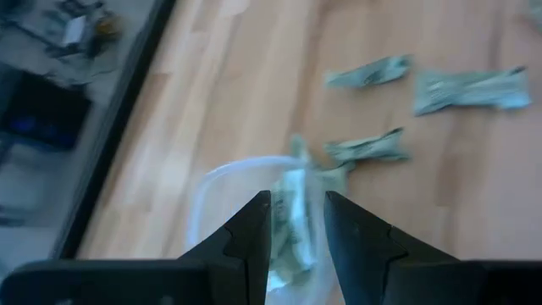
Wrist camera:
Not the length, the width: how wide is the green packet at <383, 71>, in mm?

14 mm

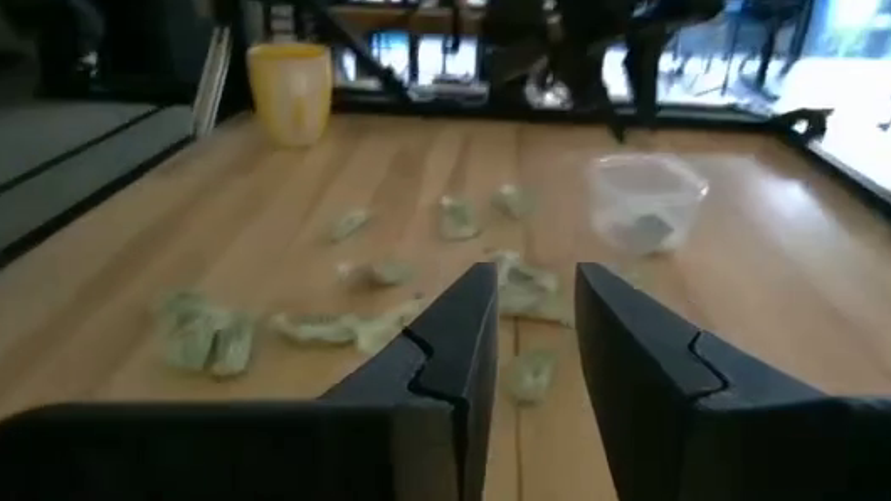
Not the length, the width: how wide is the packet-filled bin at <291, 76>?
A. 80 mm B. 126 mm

A

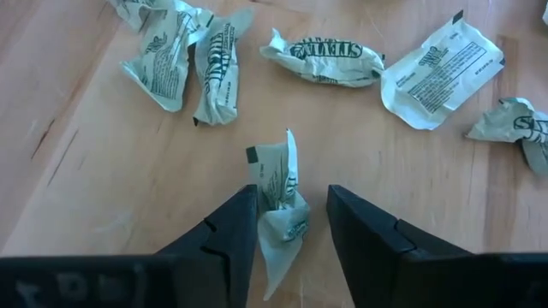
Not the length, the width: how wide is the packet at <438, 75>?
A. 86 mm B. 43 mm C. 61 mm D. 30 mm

D

